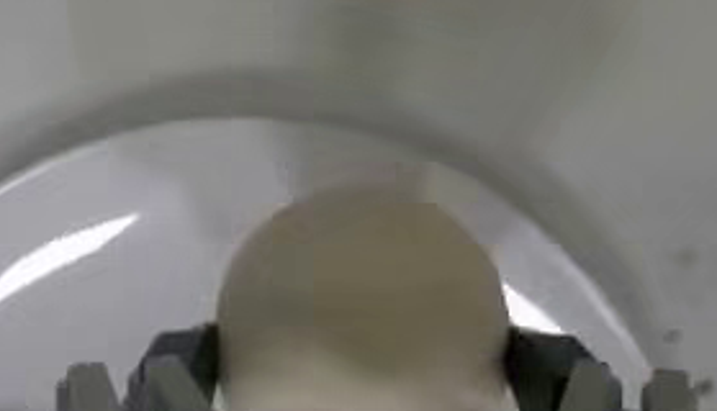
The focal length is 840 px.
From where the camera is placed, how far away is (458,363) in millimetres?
226

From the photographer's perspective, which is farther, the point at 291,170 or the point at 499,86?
the point at 499,86

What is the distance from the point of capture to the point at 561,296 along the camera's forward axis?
0.30m

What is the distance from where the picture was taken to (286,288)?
22.8 cm

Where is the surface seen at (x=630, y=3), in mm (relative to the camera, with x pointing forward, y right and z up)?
(337, 109, 81)

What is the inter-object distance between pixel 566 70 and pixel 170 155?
158 mm

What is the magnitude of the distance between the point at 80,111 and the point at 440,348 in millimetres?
165

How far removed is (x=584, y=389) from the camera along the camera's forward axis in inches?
7.49

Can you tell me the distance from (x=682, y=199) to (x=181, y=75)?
7.87 inches

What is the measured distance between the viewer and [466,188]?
11.50 inches

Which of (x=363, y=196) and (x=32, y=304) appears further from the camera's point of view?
(x=32, y=304)

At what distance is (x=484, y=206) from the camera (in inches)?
11.54

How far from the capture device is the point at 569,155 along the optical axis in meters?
0.33

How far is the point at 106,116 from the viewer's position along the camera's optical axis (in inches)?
12.10

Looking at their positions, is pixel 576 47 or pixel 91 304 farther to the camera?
pixel 576 47

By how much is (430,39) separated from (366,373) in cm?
15.1

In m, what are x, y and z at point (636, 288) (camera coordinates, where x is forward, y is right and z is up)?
(0.330, 0.106, -0.031)
